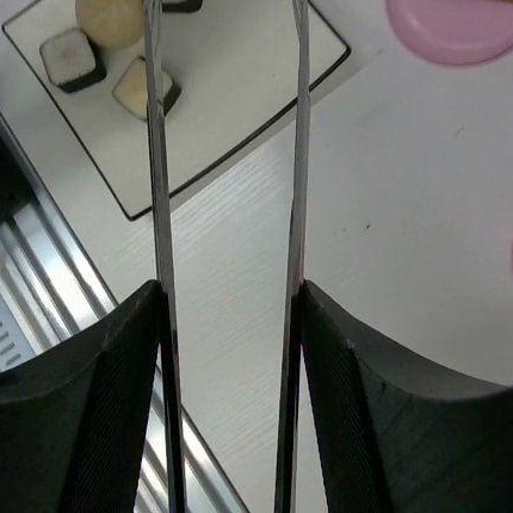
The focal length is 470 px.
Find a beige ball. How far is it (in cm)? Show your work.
Position in the image: (107, 5)
Endpoints: (75, 10), (142, 10)
Span in the image = 142 - 75 = 67 px
Actual span ~ 5.4 cm
Depth = focal length * actual span / span in the image = 470 * 5.4 / 67 = 37.9 cm
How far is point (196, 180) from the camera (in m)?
0.370
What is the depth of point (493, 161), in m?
0.340
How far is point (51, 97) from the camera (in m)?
0.400
